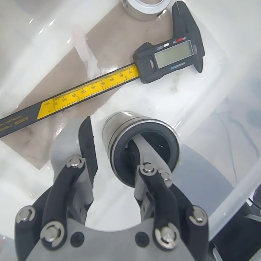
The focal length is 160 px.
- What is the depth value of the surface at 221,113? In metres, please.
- The camera is 0.198 metres from the surface at 221,113.
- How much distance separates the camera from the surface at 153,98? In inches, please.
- I'd say 6.7 inches.
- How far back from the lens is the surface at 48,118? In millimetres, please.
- It's roughly 144 millimetres from the lens.
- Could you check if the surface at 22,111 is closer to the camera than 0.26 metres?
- Yes
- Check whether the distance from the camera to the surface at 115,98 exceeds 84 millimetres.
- Yes
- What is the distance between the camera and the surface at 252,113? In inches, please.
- 8.3 inches.
